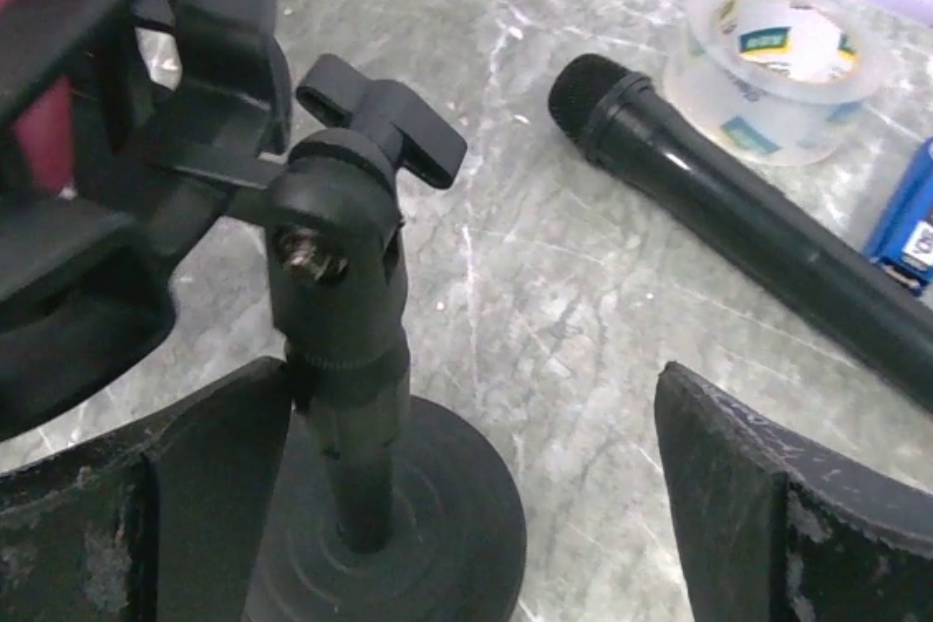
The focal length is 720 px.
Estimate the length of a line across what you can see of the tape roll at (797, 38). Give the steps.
Actual span ≈ 10.2 cm
Opposite edges: (680, 28), (854, 115)
Span in pixels = √((854 − 680)² + (115 − 28)²) = 195 px
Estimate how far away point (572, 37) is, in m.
0.434
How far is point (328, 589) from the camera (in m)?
0.225
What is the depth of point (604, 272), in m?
0.334
